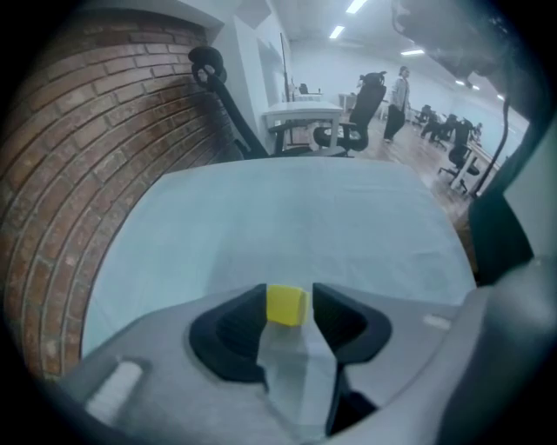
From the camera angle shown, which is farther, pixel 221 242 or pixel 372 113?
pixel 372 113

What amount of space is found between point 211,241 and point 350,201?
0.23 metres

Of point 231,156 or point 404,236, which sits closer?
point 404,236

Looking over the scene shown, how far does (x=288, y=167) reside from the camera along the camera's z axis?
0.28m

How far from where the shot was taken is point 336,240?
167 mm

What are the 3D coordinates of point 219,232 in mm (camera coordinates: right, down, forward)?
(-101, 18, 192)

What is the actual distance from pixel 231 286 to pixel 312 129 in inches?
123.84

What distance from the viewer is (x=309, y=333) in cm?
10.7

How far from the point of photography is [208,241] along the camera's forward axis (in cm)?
18.4

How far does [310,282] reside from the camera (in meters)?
0.14

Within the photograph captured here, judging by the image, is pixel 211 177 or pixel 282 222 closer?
pixel 282 222

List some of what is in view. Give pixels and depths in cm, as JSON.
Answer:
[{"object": "small yellow block", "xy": [287, 306], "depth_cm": 9.3}]

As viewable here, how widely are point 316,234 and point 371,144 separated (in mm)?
2915

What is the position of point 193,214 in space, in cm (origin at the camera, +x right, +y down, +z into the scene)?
(-17.5, -1.3, 22.3)

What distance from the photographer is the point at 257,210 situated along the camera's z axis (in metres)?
0.21

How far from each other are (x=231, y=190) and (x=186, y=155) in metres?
0.49

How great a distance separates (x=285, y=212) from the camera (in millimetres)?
203

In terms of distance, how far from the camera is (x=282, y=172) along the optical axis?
0.889ft
